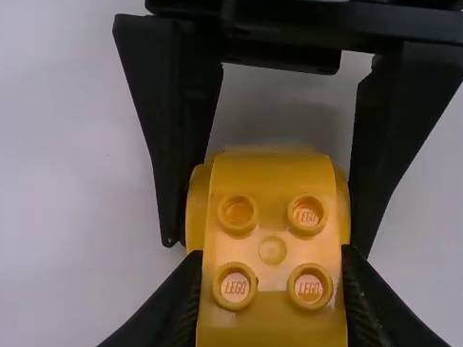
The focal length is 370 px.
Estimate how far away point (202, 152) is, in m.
0.14
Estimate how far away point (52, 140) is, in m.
0.17
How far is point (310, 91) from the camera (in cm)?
19.1
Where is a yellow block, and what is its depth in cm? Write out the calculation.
Location: (267, 212)
Endpoints: (203, 254), (340, 254)
Apparent size = 340 - 203 = 137 px
Real size: about 3.2 cm
Depth = focal length * real size / apparent size = 370 * 3.2 / 137 = 8.6 cm
